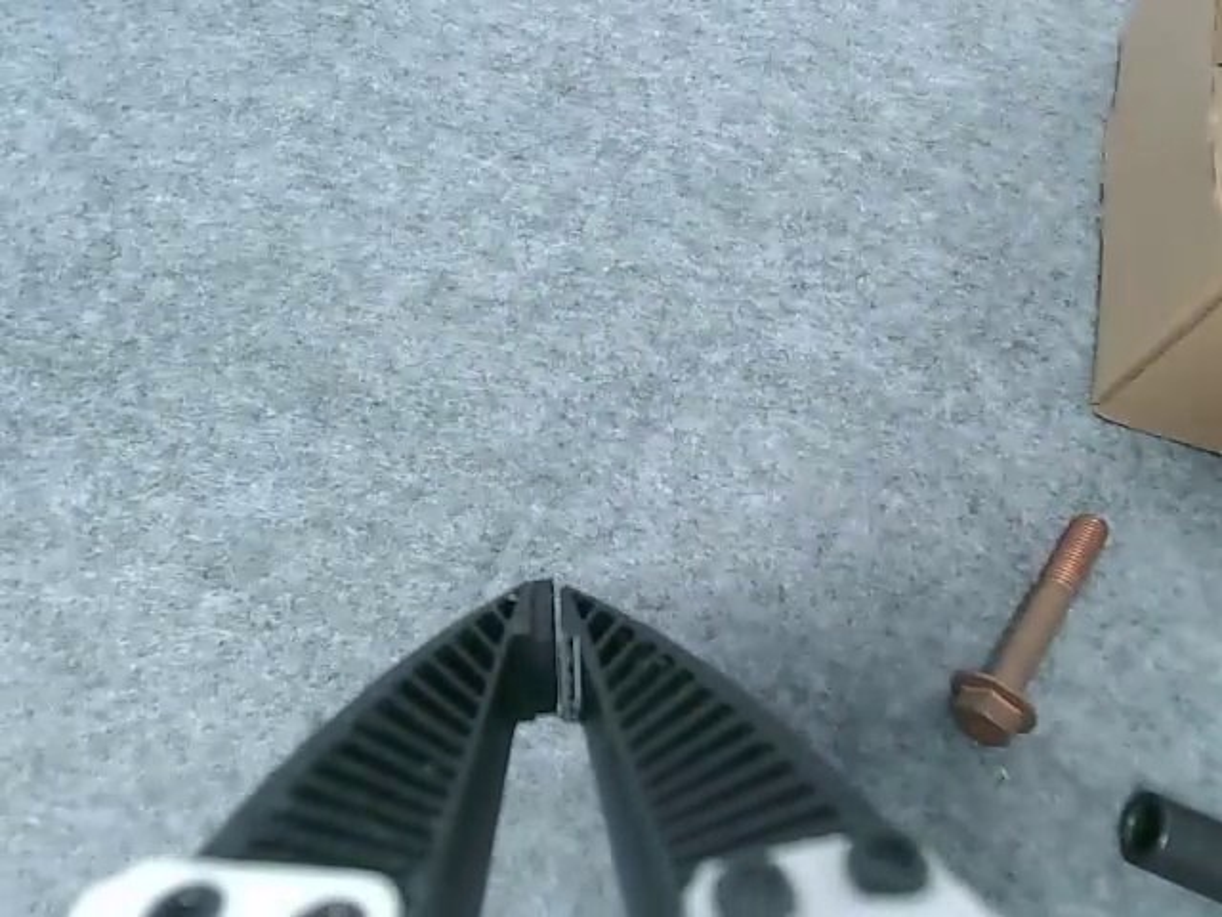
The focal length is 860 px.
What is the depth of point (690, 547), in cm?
23.6
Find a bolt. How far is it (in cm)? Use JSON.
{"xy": [1026, 629], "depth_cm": 22.4}
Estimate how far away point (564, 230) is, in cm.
28.1
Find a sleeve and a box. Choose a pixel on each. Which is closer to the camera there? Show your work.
Sleeve: at (1167, 843), depth ≈ 19.7 cm
Box: at (1167, 211), depth ≈ 24.8 cm
Depths: 19.7 < 24.8
Closer: sleeve
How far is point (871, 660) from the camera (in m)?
0.227
